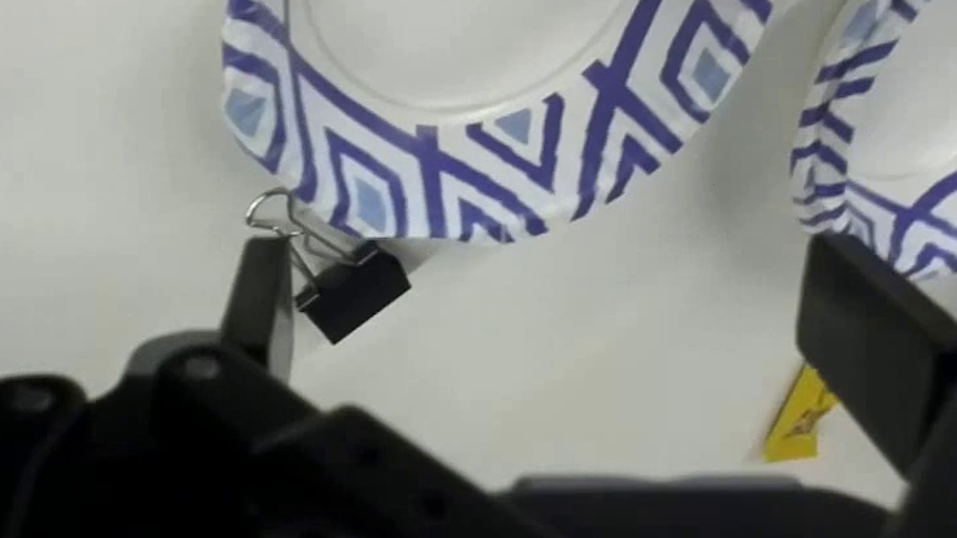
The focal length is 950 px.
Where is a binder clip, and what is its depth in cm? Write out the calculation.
Position in the image: (358, 285)
Edge pixels: (256, 197), (376, 313)
Span in pixels = √((376 − 256)² + (313 − 197)²) = 167 px
Real span ≈ 5.4 cm
Distance from the camera = focal length × real span ÷ span in pixels = 950 × 5.4 ÷ 167 = 30.7 cm
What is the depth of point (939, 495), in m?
0.085
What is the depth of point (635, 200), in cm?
33.2
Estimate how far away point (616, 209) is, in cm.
33.2
